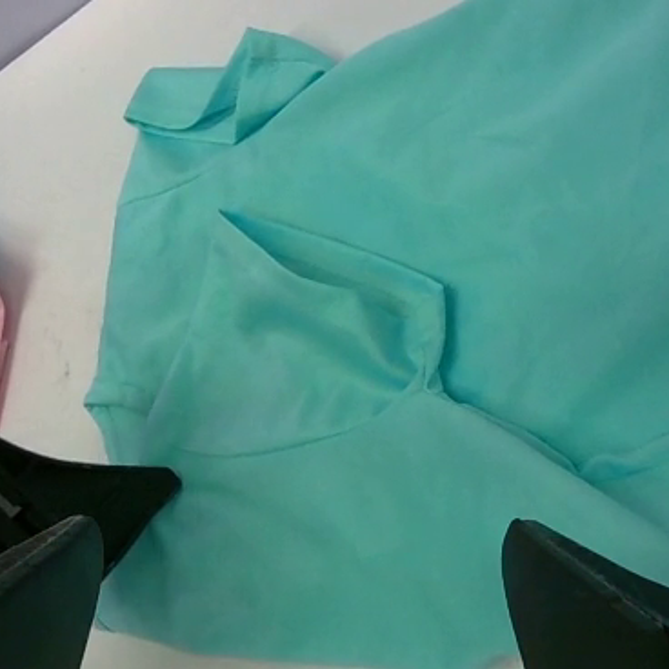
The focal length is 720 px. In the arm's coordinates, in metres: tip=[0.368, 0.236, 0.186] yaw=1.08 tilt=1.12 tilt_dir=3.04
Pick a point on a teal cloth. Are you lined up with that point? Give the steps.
Teal cloth: pixel (542, 262)
Going straight down, the gripper lands at: (568, 521)
Offset right in the image ~ -0.005 m
Offset up in the image ~ 0.109 m
Image right, in the arm's axes = (cos(yaw), sin(yaw)) = (cos(1.08), sin(1.08)) = (0.471, 0.882)
Image up, in the arm's axes = (-sin(yaw), cos(yaw)) = (-0.882, 0.471)
Move = offset right * image right + offset up * image up = -0.005 * (0.471, 0.882) + 0.109 * (-0.882, 0.471) = (-0.098, 0.047) m
Target = tip + move = (0.368, 0.236) + (-0.098, 0.047) = (0.270, 0.283) m
Distance to move = sqrt((-0.098)**2 + 0.047**2) = 0.109 m
Lined up (within 0.02 m)? 0.109 >= 0.02, so no
